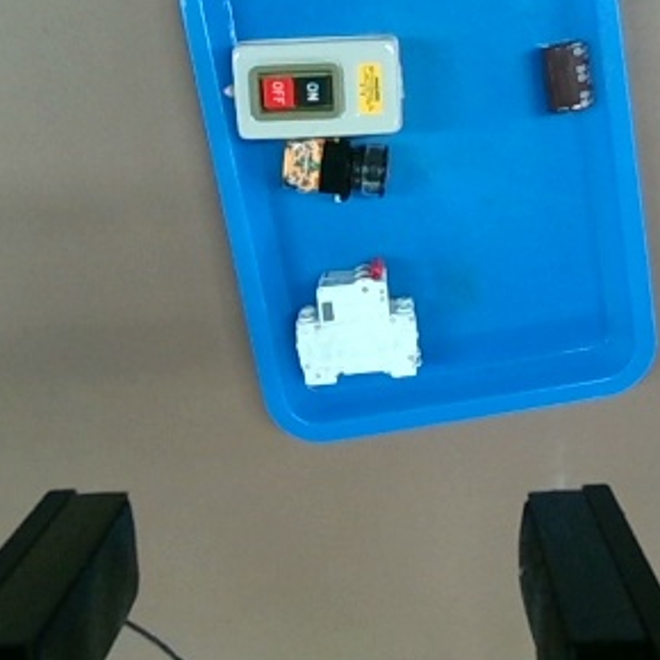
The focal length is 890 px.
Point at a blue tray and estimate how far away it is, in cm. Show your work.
Position in the image: (506, 226)
Edges: (220, 198), (631, 130)
Size in pixels = √((631 − 220)² + (198 − 130)²) = 417 px
Physical size ≈ 26.4 cm
Depth = focal length × physical size ÷ size in pixels = 890 × 26.4 ÷ 417 = 56.3 cm
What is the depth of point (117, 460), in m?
0.633
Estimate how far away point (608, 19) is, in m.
0.543
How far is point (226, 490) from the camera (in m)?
0.638
